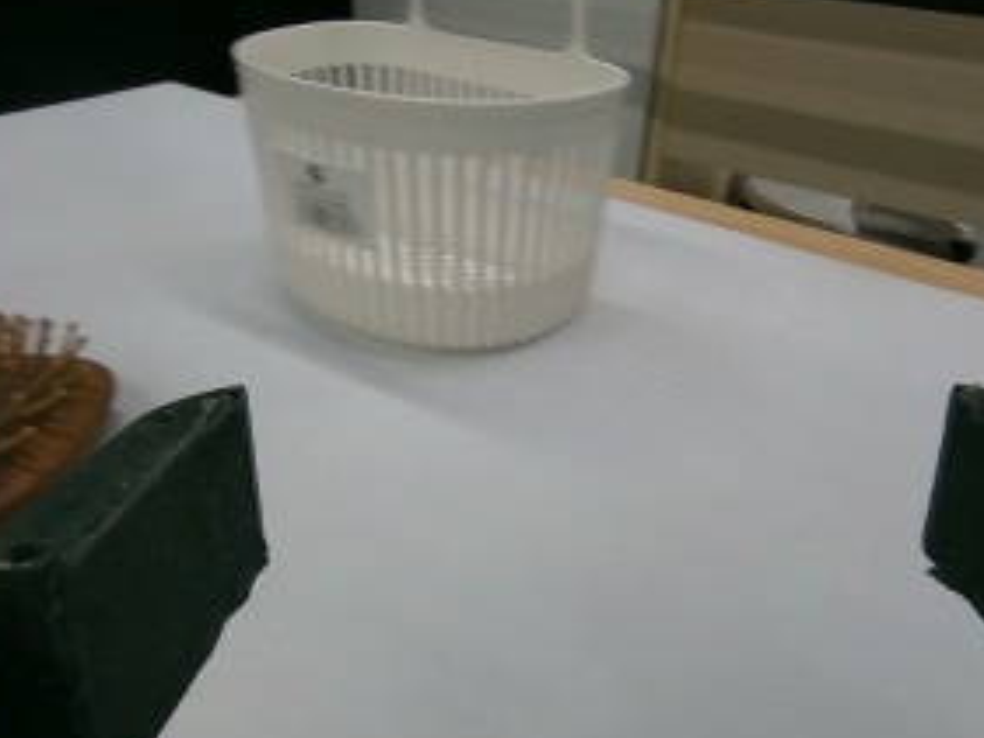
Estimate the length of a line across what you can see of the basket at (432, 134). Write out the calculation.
Real size ~ 13.9 cm
Edge pixels: (265, 191), (618, 117)
Size in pixels = sqrt((618 - 265)**2 + (191 - 117)**2) = 361 px
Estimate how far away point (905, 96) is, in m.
1.266
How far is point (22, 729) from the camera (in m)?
0.060
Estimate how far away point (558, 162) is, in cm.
27.3
